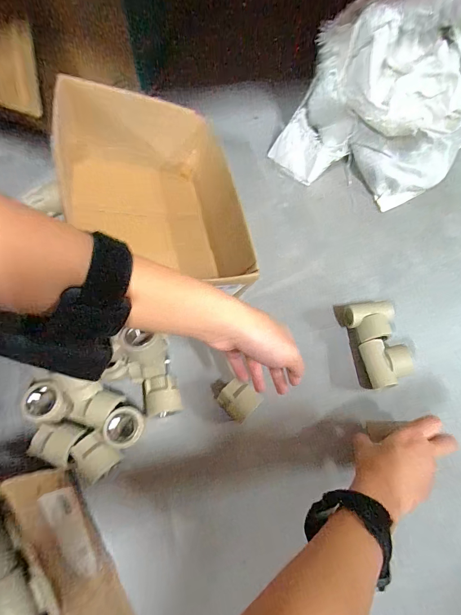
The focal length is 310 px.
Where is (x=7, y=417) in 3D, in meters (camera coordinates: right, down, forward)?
(-0.276, 0.139, 0.413)

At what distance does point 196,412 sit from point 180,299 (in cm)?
26.3

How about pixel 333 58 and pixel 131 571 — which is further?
pixel 333 58

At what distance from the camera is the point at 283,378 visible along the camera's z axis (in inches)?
12.96

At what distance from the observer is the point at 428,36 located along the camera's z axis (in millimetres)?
417

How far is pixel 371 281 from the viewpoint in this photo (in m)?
0.474

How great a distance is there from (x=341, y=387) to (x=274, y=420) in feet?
0.338

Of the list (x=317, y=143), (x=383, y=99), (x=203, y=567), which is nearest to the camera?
(x=203, y=567)

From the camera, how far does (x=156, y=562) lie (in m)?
0.354

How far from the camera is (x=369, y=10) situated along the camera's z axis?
0.403m

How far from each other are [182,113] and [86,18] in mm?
152

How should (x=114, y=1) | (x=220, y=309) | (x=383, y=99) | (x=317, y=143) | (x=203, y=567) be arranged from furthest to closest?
1. (x=317, y=143)
2. (x=383, y=99)
3. (x=114, y=1)
4. (x=203, y=567)
5. (x=220, y=309)

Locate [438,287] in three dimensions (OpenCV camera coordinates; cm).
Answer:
(32.4, -3.0, 46.1)

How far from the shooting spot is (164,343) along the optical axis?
398 millimetres

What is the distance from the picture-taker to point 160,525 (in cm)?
37.3

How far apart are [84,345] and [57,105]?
14.32 inches

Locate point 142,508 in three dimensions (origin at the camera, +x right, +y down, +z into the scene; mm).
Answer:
(-103, 243, 380)

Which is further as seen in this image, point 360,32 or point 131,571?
point 360,32

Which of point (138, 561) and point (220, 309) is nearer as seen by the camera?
point (220, 309)

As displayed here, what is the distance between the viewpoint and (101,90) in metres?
0.422

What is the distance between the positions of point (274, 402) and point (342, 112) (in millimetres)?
470

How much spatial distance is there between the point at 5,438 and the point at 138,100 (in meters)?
0.466

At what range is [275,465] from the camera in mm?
390
